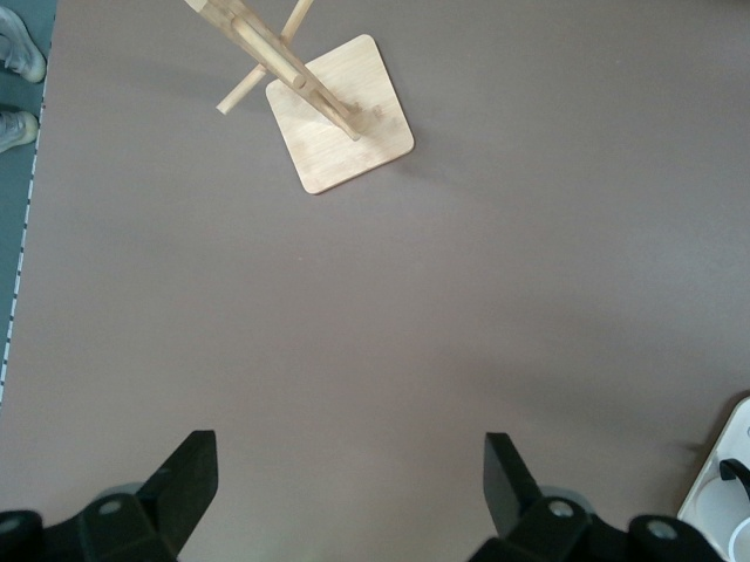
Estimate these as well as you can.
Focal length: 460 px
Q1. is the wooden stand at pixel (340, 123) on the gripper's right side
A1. no

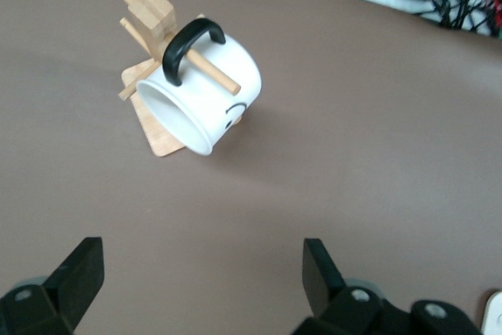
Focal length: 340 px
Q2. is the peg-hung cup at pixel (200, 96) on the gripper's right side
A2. no

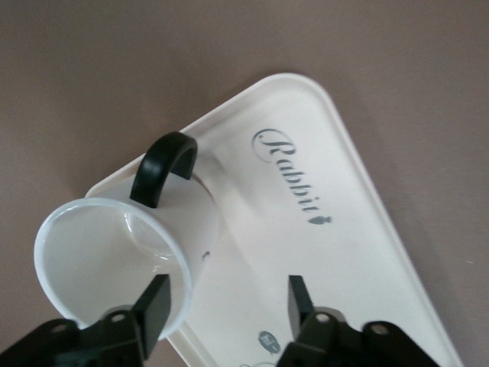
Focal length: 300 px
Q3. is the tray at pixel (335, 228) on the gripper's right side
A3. yes

